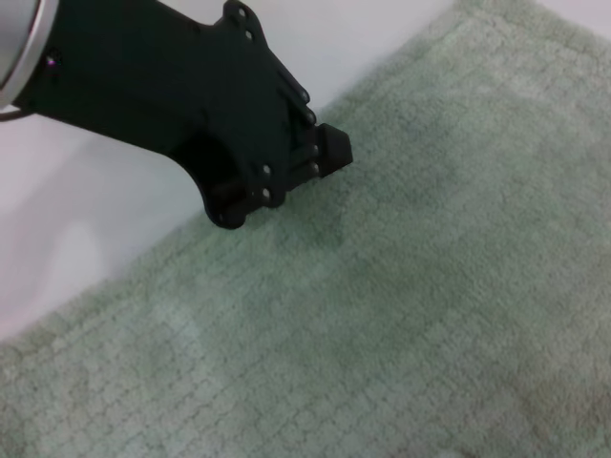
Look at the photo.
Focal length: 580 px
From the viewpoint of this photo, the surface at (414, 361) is 23.2 centimeters away.
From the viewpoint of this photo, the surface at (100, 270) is 26.9 centimeters away.
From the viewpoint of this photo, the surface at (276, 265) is 25.8 centimeters away.
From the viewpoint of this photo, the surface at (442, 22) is 31.1 centimeters away.
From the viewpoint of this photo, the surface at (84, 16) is 15.2 centimeters away.
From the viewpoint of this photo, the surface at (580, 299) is 23.4 centimeters away.
